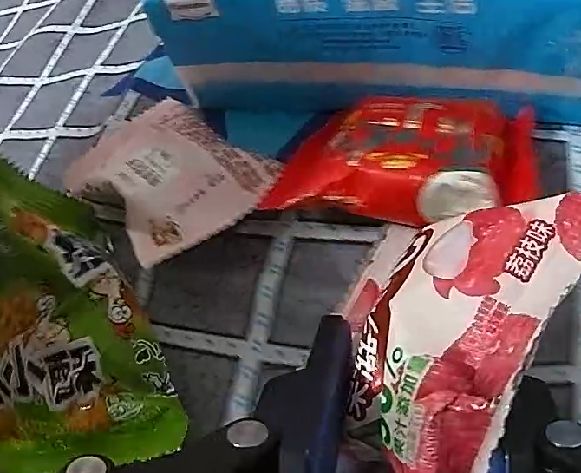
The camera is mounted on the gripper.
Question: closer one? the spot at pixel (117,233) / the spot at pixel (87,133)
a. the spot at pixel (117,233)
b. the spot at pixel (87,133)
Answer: a

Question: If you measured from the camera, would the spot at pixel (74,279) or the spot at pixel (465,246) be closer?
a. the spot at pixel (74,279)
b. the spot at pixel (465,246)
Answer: b

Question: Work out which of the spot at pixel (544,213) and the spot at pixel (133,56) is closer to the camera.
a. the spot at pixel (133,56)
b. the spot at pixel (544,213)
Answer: b

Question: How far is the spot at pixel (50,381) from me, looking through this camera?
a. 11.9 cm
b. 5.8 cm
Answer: a

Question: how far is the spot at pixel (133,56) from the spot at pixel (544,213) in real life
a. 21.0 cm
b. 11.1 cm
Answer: a

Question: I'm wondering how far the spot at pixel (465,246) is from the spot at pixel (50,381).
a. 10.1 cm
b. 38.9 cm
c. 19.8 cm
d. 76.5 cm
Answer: a

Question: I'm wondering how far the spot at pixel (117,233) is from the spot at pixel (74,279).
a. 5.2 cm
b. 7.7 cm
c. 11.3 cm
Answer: a

